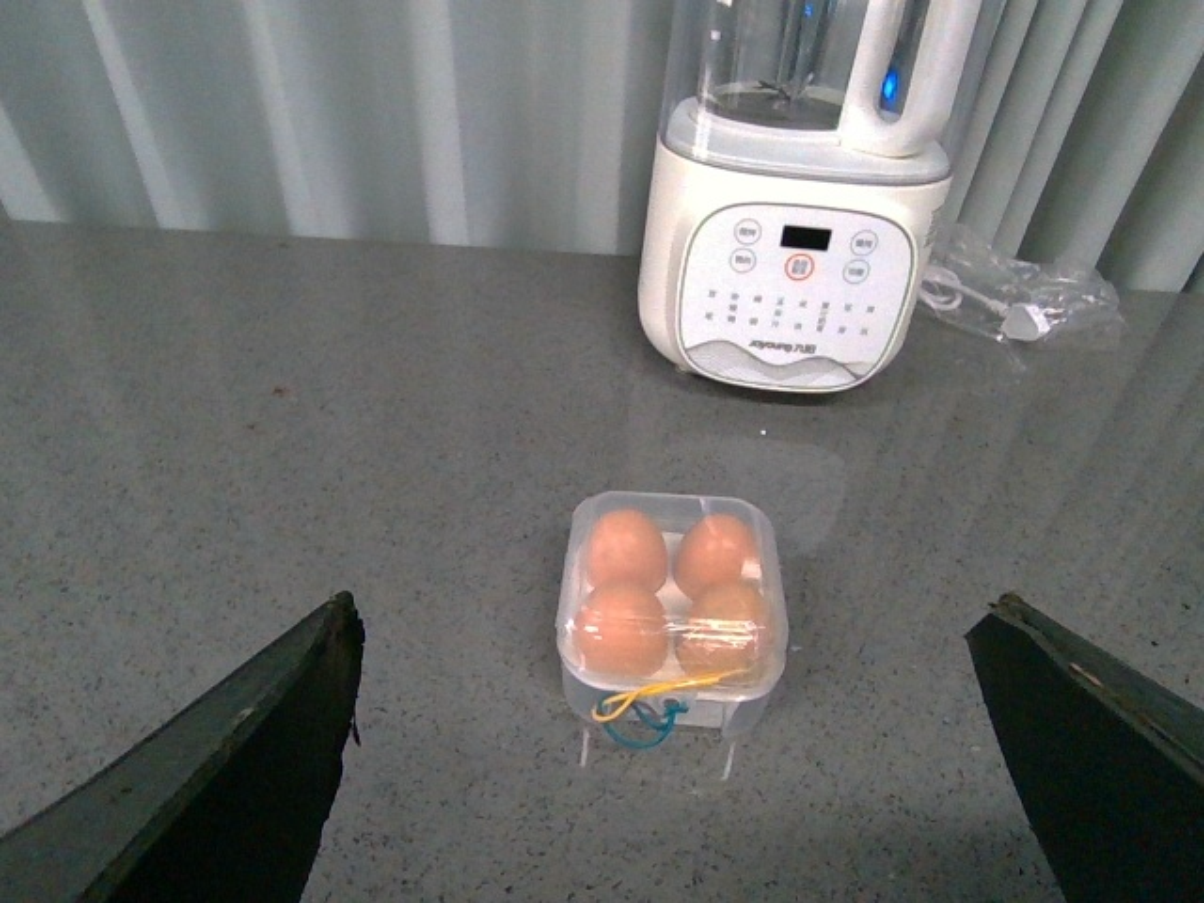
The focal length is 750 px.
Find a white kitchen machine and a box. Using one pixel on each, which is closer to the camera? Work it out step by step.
White kitchen machine: pixel (800, 170), depth ≈ 47.5 cm
Box: pixel (670, 616), depth ≈ 32.5 cm
Compare the depths: 32.5 < 47.5
Closer to the camera: box
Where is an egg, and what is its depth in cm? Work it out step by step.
Location: (625, 546)
Opposite edges: (588, 545), (667, 552)
Apparent size = √((667 − 588)² + (552 − 545)²) = 79 px
Real size ≈ 3.7 cm
Depth = focal length × real size ÷ apparent size = 750 × 3.7 ÷ 79 = 35.1 cm
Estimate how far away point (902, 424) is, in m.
0.563
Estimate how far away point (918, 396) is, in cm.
59.7
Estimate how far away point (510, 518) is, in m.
0.456
